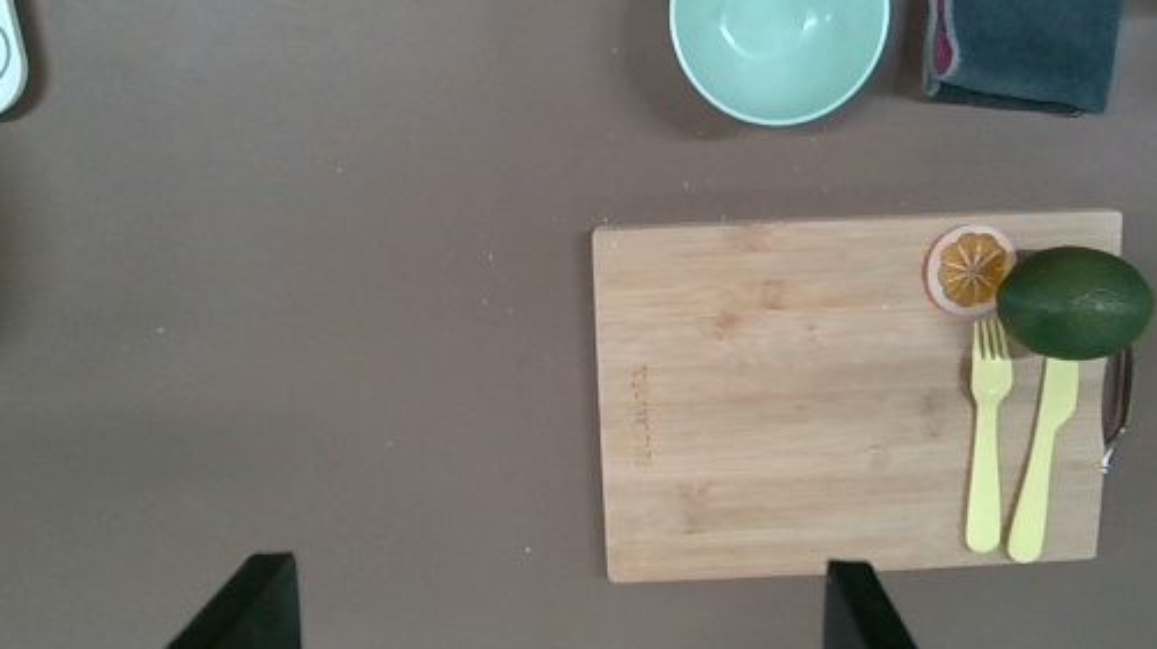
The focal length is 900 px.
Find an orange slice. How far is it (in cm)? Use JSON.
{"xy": [971, 262], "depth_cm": 55.0}
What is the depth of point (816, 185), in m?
0.556
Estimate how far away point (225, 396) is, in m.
0.578
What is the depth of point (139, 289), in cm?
56.4
